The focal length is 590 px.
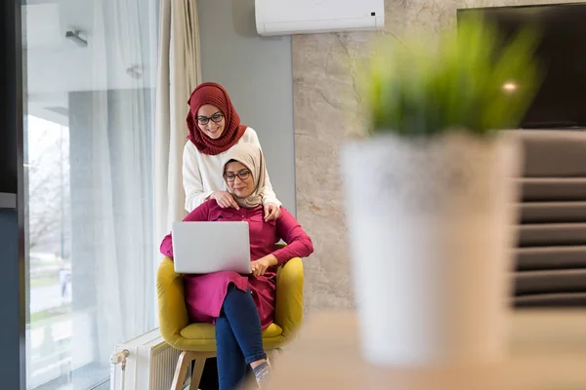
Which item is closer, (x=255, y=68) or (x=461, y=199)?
(x=461, y=199)

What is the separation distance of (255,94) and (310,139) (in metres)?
0.49

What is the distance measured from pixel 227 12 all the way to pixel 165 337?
250 cm

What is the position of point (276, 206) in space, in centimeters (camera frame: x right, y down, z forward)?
(-7, 5, 270)

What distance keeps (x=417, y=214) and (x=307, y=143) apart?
141 inches

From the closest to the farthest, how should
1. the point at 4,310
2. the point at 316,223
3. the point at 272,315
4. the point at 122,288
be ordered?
the point at 4,310
the point at 272,315
the point at 122,288
the point at 316,223

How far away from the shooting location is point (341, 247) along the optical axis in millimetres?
3850

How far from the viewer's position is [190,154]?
2.98 metres

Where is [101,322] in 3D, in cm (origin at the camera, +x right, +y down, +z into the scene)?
(-90, 60, 279)

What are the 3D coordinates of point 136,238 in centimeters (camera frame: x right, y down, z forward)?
(-85, 24, 323)

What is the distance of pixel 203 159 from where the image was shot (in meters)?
2.96

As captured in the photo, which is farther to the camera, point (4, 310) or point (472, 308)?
point (4, 310)

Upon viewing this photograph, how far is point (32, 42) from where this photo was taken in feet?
7.49

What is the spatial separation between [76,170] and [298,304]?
1.12m

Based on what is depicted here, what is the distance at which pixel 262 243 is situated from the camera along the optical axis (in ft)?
8.77

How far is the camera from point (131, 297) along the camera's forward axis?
311cm

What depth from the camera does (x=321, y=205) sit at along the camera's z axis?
3885 mm

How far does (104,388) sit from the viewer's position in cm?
288

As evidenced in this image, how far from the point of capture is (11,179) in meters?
1.83

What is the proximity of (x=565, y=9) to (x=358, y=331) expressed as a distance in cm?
390

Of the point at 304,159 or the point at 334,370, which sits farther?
the point at 304,159

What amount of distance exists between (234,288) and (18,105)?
3.33ft

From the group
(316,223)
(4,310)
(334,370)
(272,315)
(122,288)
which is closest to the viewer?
(334,370)
